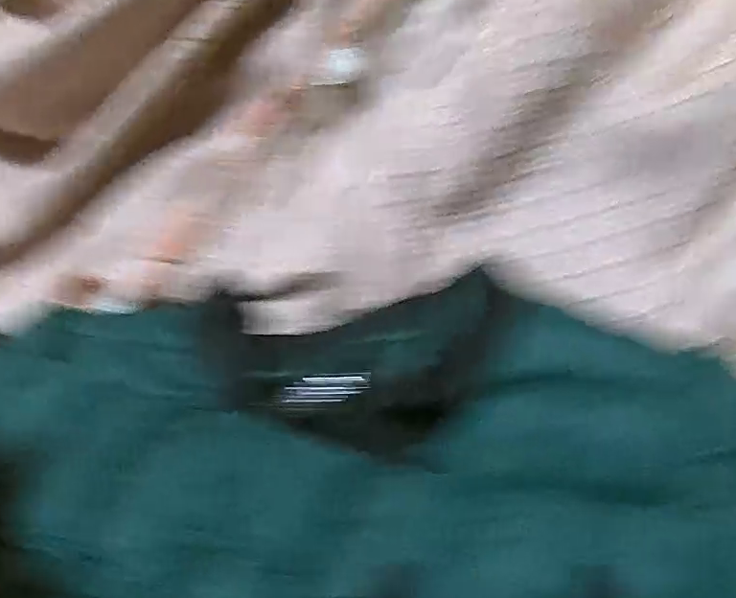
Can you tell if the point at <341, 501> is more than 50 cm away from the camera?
nope
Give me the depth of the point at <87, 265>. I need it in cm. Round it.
36 cm
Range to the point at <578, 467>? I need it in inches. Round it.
8 in
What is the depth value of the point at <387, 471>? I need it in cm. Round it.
22 cm
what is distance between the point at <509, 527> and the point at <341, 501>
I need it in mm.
65 mm
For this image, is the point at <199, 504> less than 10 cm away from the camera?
nope
